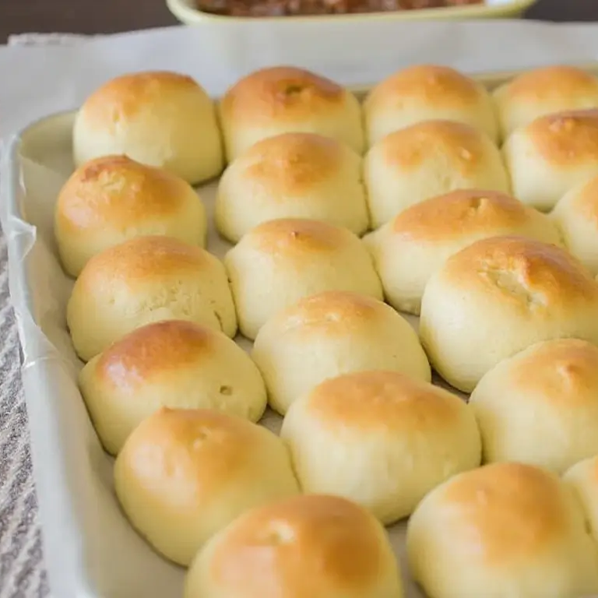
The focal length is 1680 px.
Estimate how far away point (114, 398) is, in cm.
51.0
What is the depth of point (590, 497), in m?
0.47
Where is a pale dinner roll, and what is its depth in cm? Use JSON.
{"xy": [447, 238], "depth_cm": 57.0}
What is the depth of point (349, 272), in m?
0.57
